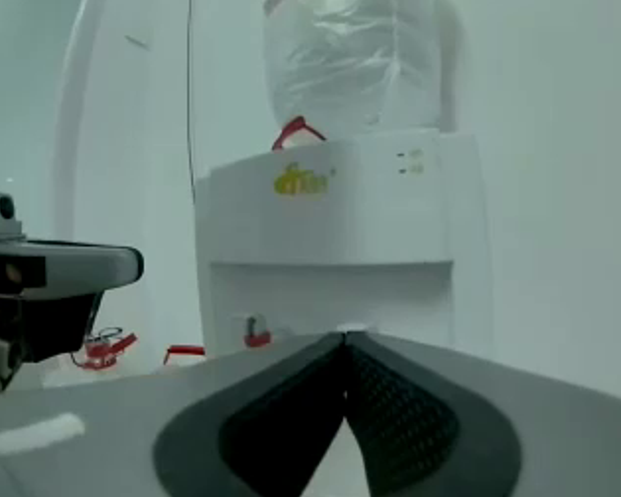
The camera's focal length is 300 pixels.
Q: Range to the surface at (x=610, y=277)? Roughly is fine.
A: 34 cm
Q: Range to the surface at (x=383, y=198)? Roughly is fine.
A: 23 cm
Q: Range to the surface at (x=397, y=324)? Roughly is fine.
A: 27 cm
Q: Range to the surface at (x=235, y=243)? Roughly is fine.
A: 31 cm
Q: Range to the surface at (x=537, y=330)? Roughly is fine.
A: 41 cm
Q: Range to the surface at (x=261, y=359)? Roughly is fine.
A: 10 cm
